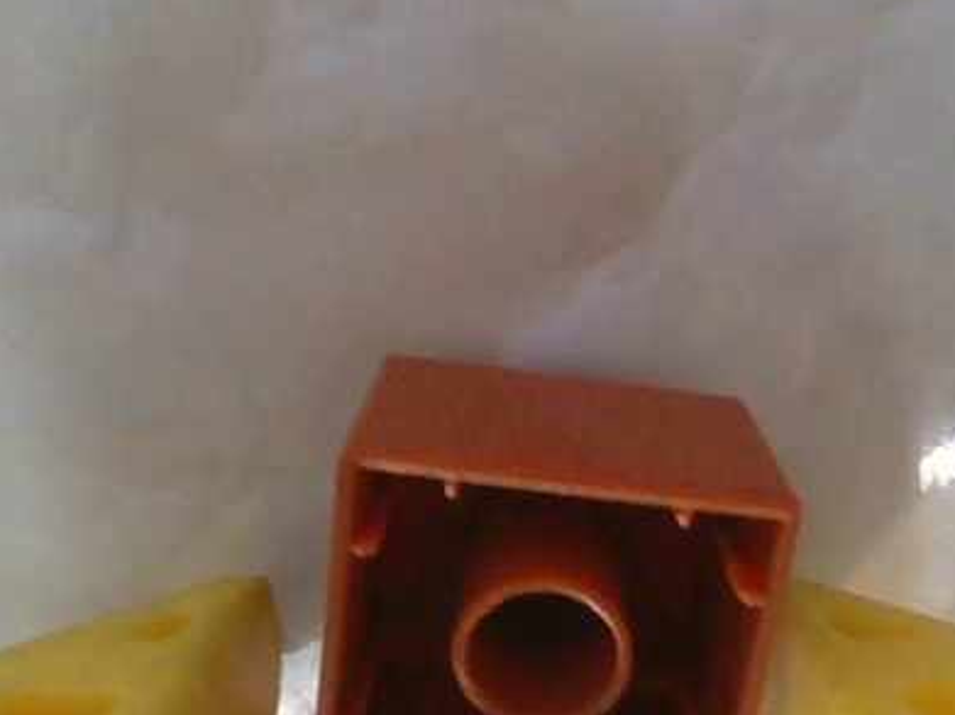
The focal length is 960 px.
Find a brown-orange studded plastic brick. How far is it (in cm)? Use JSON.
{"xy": [560, 562], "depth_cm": 6.8}
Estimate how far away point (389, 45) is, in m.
0.081
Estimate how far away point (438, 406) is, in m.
0.075
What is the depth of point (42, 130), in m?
0.084
